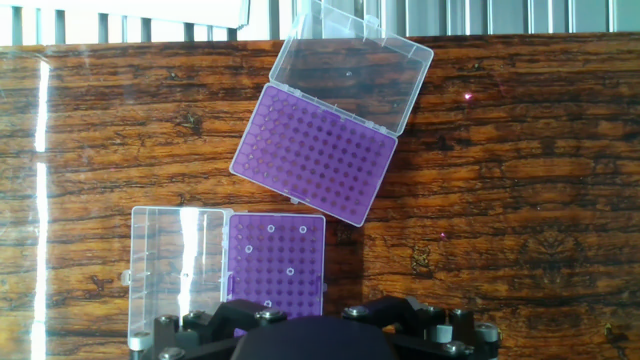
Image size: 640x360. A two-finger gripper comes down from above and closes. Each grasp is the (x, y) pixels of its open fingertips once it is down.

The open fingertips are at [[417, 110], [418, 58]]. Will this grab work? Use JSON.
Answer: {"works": false, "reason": "finger_hits_object"}

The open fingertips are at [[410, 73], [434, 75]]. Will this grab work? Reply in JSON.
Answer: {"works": true}

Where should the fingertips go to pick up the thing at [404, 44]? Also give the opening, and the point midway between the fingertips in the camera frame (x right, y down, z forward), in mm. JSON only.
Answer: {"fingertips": [[400, 84], [437, 82]], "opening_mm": 35, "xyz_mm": [89, -86, 420]}

